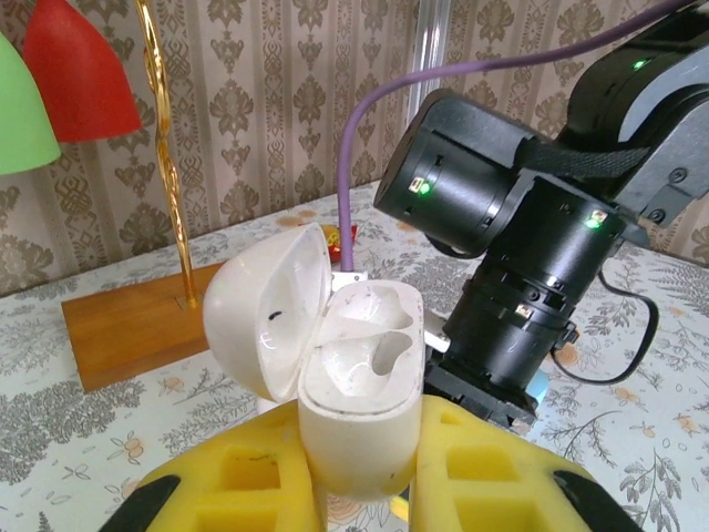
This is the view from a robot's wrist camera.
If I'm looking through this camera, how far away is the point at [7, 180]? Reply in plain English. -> Its depth is about 16.7 in.
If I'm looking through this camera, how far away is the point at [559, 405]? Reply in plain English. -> About 14.2 in.
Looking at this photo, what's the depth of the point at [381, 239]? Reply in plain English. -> The camera is 24.3 in from the point at [381, 239].
